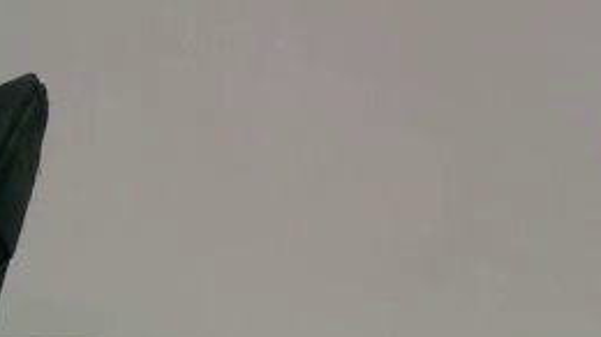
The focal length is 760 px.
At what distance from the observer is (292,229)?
0.384m

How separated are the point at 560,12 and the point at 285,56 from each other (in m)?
0.188

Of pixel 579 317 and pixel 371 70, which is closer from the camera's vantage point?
pixel 579 317

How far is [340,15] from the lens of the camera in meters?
0.496

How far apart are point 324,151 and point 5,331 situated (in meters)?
0.184

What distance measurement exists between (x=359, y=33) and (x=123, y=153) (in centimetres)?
17.1

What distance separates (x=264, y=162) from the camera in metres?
0.413

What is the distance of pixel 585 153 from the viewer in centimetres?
41.3

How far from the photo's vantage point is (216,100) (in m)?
0.444

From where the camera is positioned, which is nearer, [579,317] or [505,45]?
[579,317]

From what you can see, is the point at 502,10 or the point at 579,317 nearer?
the point at 579,317

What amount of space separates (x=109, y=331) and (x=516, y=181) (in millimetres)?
219

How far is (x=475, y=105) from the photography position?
1.445 ft

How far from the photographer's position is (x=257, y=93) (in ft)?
1.472

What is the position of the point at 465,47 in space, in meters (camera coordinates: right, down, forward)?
(0.104, -0.077, 0.474)

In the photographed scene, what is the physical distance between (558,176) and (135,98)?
0.244 metres

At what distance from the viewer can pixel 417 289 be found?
1.176 ft

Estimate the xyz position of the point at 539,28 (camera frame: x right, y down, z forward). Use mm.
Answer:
(155, -91, 486)

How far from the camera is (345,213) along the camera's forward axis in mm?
390

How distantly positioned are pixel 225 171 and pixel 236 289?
7.4 cm

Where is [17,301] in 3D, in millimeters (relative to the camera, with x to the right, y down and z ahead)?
(-134, 63, 358)
